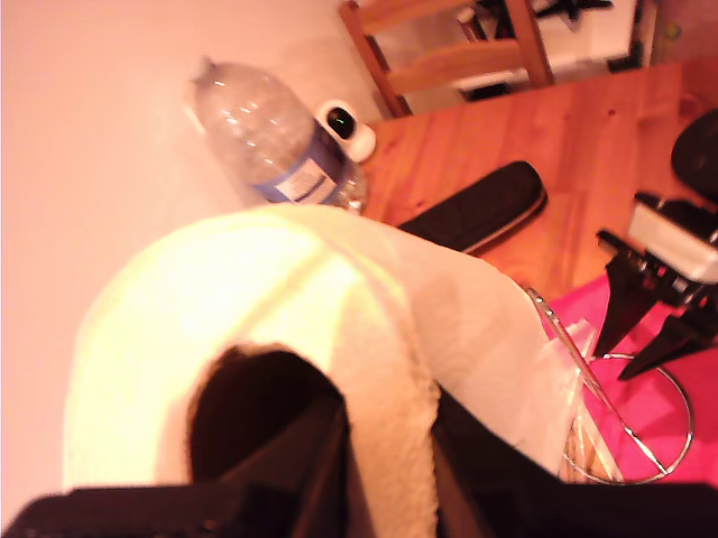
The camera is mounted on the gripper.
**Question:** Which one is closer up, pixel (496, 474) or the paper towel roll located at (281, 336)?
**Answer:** Pixel (496, 474)

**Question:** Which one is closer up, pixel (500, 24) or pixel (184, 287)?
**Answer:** Pixel (184, 287)

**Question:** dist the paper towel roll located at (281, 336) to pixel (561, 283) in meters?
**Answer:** Around 0.588 m

